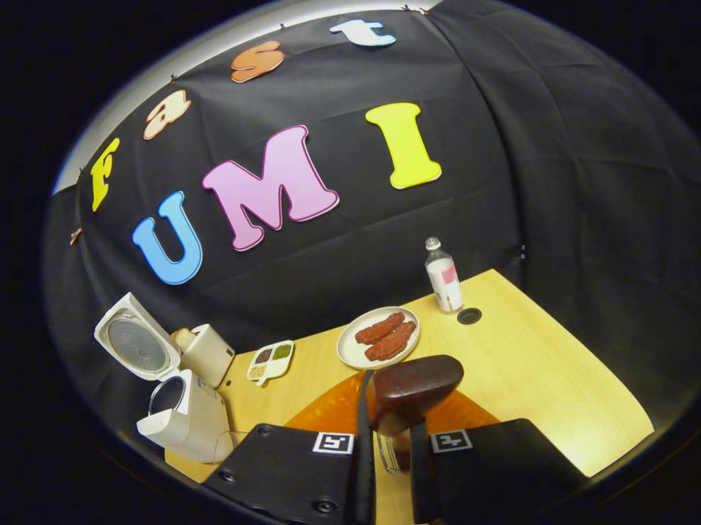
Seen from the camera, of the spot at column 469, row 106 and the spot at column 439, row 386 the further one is the spot at column 469, row 106.
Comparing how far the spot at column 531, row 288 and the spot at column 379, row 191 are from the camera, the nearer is the spot at column 379, row 191.
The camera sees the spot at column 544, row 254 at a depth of 26 in.
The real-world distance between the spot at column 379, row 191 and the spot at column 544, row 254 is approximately 26 in.
